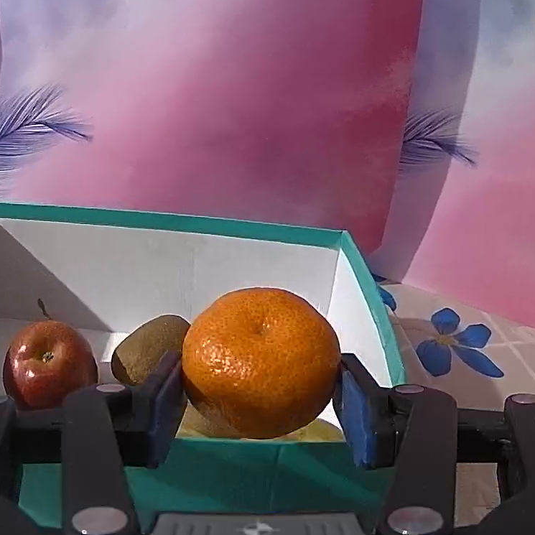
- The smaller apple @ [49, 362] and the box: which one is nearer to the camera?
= smaller apple
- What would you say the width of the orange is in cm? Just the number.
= 3.7
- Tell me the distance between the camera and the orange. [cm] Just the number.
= 11.9
